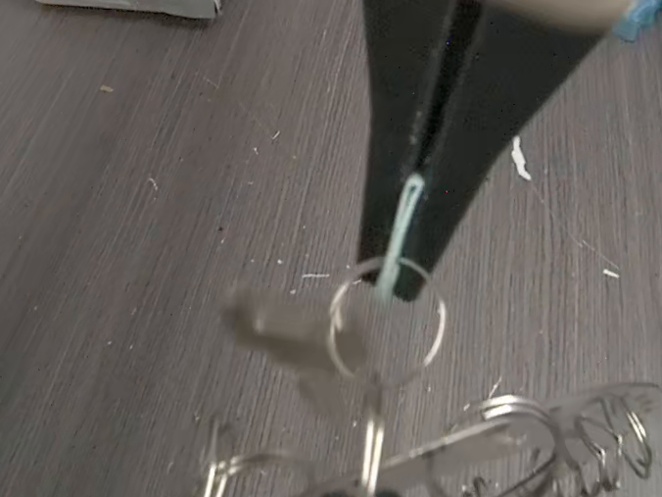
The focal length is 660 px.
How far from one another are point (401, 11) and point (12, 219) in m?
0.430

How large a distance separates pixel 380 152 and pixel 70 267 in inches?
14.57

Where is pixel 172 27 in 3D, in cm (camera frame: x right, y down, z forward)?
(-13.0, -17.3, 53.1)

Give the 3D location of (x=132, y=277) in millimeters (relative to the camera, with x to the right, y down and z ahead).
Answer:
(-122, 14, 419)

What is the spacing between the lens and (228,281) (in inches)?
16.05

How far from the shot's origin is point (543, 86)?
9.0 cm

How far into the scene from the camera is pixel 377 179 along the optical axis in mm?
108

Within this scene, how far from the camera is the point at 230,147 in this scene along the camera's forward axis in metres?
0.459

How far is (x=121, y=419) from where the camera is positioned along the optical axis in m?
0.377

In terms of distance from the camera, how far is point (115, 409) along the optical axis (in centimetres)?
38.0

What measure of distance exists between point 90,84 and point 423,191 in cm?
46.8

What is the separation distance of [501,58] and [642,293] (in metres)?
0.317

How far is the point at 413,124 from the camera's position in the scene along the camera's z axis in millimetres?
101

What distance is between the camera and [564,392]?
34.7 cm

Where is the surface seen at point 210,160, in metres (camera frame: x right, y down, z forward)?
(-0.082, -0.060, 0.455)

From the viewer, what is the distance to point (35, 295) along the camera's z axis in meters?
0.424

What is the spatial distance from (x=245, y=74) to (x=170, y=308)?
0.182m
